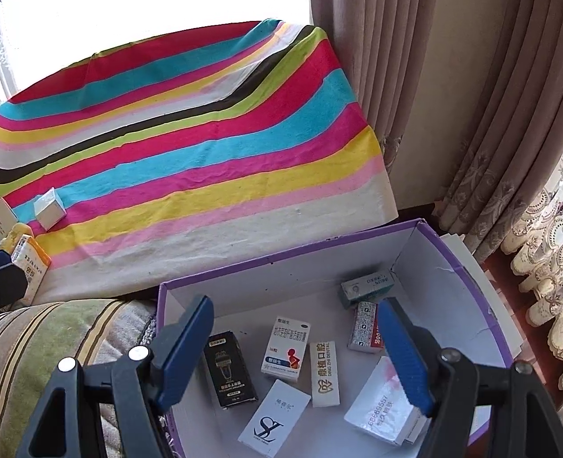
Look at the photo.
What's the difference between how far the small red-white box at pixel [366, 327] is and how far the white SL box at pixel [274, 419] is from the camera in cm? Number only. 6.5
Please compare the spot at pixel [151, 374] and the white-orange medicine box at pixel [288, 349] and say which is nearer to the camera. spot at pixel [151, 374]
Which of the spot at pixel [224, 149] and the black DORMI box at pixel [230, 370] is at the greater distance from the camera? spot at pixel [224, 149]
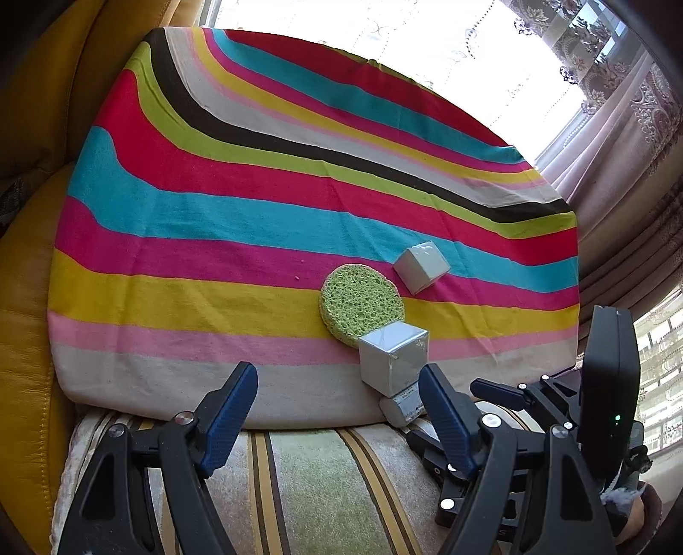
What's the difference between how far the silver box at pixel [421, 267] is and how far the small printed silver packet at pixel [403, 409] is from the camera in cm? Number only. 7.2
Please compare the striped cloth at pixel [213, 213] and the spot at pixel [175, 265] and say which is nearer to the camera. spot at pixel [175, 265]
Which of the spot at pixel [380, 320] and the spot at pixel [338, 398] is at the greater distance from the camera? spot at pixel [380, 320]
